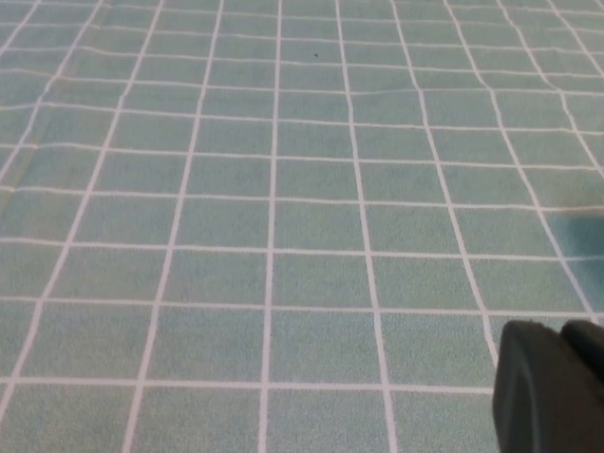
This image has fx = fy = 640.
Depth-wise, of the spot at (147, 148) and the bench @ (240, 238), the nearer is the bench @ (240, 238).
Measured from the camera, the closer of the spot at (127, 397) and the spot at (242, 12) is the spot at (127, 397).
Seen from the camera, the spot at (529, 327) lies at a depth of 10.7 centimetres.
